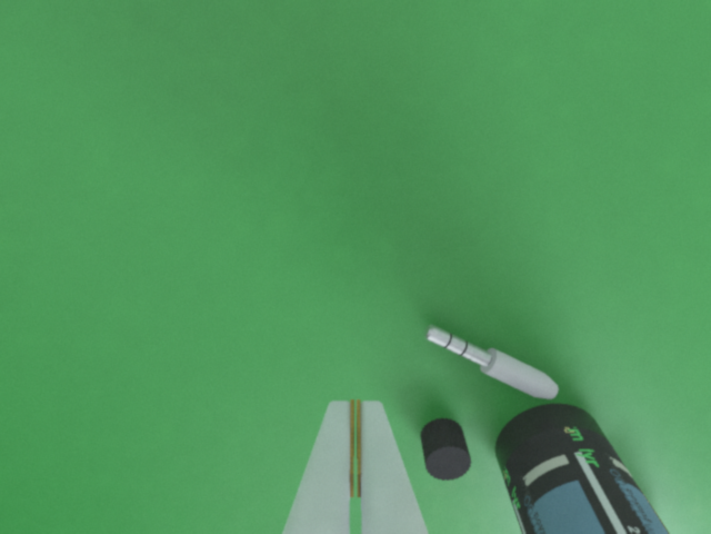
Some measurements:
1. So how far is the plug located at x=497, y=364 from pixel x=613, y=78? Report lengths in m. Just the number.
0.111
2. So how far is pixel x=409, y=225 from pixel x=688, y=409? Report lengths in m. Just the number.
0.157
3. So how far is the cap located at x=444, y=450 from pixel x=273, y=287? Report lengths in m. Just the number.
0.099
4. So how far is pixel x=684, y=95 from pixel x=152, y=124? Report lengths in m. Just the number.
0.179
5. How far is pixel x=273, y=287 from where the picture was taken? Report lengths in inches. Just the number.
7.6
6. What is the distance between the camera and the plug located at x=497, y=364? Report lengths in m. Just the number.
0.198
